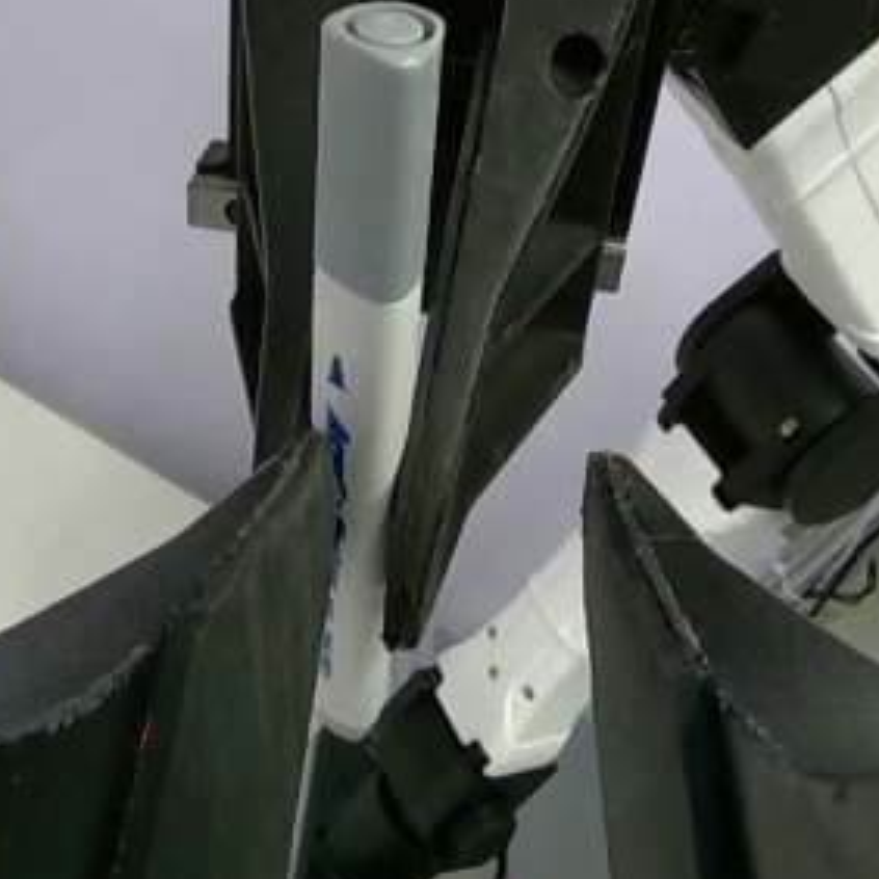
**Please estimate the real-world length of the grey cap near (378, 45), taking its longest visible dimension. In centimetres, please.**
3.2 cm

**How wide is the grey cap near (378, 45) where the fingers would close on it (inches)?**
0.5 in

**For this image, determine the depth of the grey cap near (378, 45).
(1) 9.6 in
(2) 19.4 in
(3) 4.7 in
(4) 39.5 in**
3

